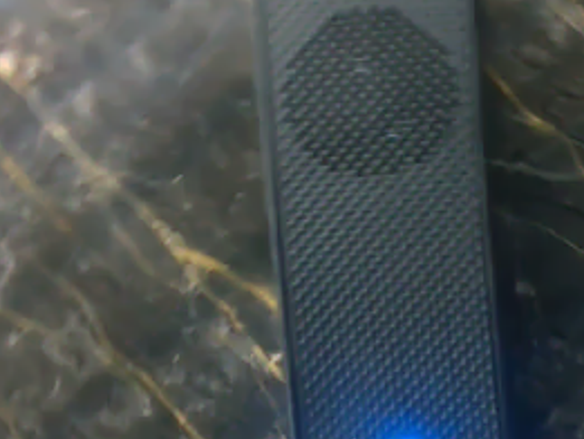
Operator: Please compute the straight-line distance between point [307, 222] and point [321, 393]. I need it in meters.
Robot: 0.044 m
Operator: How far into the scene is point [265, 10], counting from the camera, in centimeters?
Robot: 26.0 cm
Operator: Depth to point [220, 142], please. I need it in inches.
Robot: 12.7 in
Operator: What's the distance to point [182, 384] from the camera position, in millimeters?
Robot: 328 mm
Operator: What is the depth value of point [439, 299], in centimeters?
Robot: 25.7 cm
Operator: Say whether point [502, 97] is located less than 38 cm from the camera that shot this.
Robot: yes
